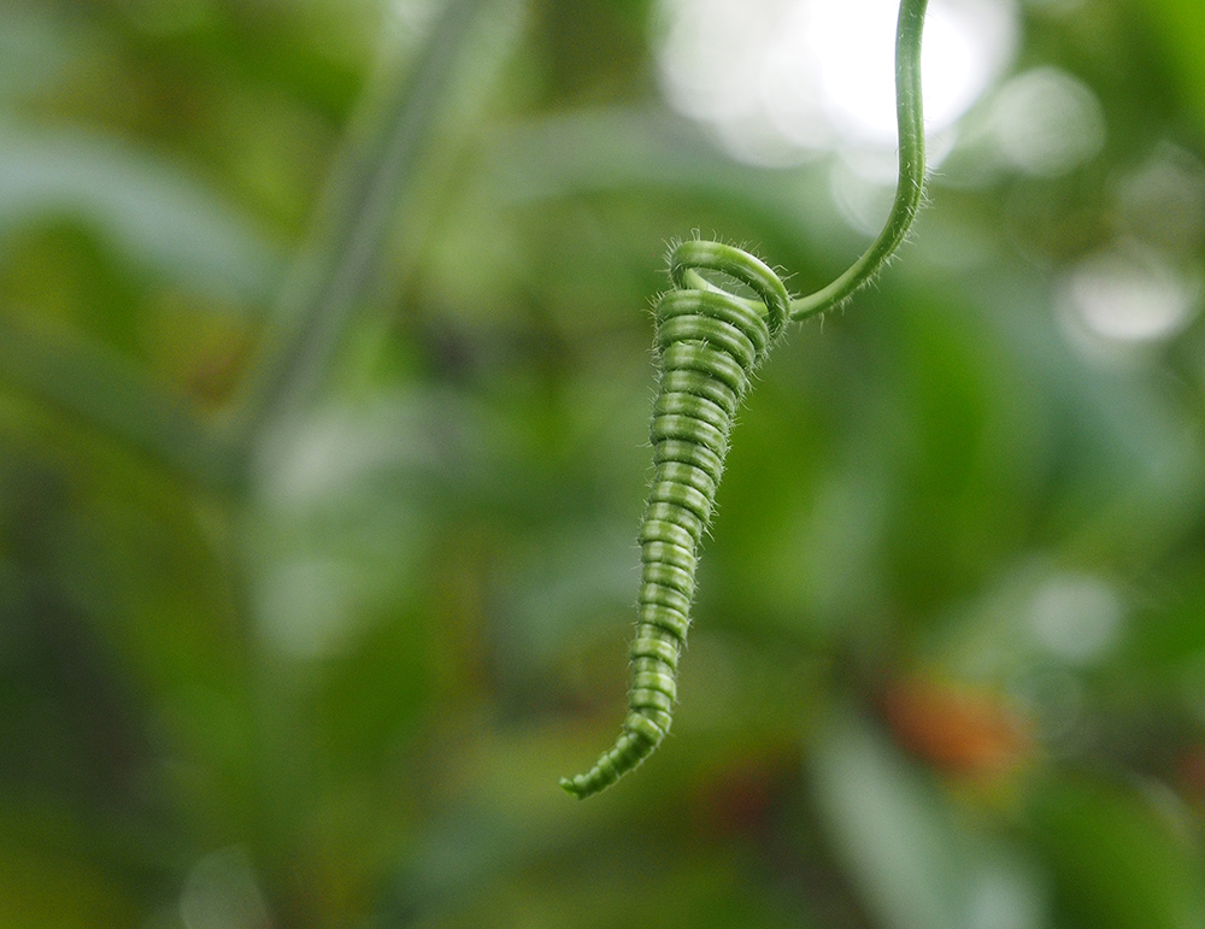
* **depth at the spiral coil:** 11 centimeters
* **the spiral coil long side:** 3 centimeters
